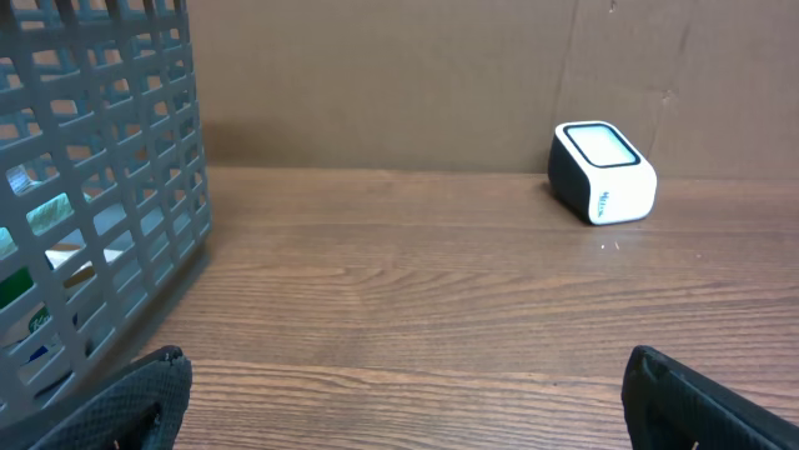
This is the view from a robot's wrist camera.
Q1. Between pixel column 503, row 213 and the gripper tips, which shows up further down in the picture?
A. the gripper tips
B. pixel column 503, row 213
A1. A

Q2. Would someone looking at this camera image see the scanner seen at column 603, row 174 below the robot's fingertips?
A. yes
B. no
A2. B

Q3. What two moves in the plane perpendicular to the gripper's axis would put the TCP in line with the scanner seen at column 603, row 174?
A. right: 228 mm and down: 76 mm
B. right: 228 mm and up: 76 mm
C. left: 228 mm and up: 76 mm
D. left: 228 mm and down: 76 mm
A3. A

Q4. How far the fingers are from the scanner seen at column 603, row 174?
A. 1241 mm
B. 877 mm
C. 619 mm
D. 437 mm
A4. D

